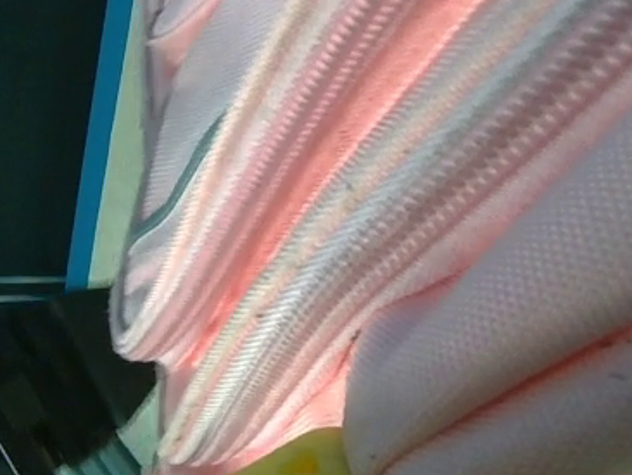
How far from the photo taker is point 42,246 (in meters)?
0.666

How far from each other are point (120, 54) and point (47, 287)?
0.805 ft

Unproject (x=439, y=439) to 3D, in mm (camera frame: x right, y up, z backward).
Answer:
(13, -21, -69)

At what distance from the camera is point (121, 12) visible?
590 mm

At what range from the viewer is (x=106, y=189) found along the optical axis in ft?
1.928

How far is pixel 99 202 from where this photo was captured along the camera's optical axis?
2.003 feet

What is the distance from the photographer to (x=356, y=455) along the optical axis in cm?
7.5

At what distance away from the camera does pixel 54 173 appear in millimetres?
652

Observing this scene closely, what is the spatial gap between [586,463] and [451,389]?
0.014 metres

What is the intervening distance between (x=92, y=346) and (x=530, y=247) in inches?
9.07

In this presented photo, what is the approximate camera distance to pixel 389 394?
0.073m

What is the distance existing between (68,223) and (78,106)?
11.5 cm

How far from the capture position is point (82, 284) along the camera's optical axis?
0.641m

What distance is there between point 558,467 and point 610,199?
2.5 cm

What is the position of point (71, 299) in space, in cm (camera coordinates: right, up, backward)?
(-9.3, -2.4, -26.6)

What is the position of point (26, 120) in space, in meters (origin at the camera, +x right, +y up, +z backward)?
(-0.260, 0.106, -0.623)

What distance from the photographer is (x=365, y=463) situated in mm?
74
